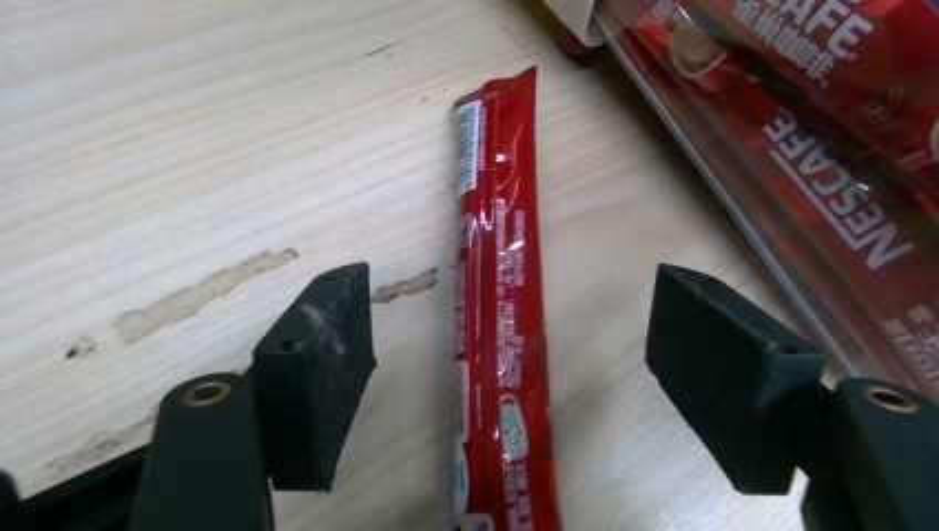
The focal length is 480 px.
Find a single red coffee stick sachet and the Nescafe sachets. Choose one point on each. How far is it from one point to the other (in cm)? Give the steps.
Single red coffee stick sachet: at (503, 299), depth ≈ 11.2 cm
Nescafe sachets: at (853, 180), depth ≈ 10.1 cm
Offset across the image ≈ 7.8 cm
Depth offset = 11.2 − 10.1 = 1.1 cm
Straight-line distance = √(offset across the image² + depth offset²) = √(7.8² + 1.1²) = 7.9 cm
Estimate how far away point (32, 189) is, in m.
0.13
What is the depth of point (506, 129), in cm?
13.3
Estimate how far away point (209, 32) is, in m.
0.16
